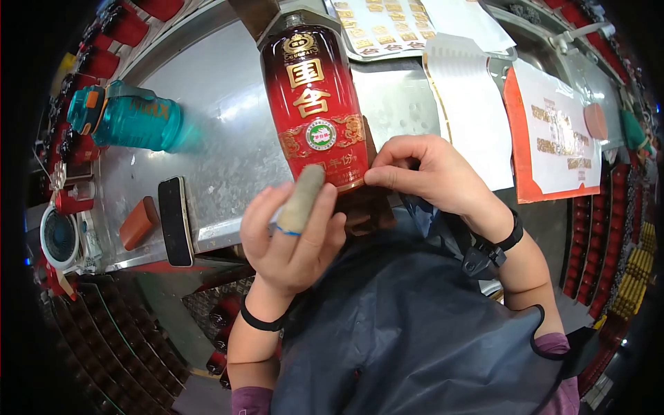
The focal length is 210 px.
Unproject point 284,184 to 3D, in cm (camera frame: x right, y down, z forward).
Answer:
(-5.2, -2.0, 16.6)

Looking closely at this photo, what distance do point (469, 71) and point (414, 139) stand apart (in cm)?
23.0

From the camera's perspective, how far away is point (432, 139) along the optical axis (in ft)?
0.59

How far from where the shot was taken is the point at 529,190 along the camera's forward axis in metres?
0.28

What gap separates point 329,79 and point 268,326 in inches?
11.69

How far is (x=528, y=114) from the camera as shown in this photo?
26.4 cm

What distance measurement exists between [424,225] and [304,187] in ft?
0.41

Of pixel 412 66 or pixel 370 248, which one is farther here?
pixel 370 248

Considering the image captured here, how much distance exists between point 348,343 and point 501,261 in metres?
0.19

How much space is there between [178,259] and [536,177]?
667 mm

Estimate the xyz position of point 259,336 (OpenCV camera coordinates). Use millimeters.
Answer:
(-128, 182, 246)

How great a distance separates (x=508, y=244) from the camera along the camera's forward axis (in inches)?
7.43

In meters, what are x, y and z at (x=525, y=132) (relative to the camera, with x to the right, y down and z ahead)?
(0.322, -0.142, 0.269)

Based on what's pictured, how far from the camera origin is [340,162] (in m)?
0.18

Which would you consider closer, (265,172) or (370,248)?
(265,172)

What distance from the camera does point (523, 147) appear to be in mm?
272

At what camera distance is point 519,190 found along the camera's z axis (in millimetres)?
281

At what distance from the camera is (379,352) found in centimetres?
17.4

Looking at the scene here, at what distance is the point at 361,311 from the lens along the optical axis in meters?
0.21

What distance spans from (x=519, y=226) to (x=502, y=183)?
0.12 m
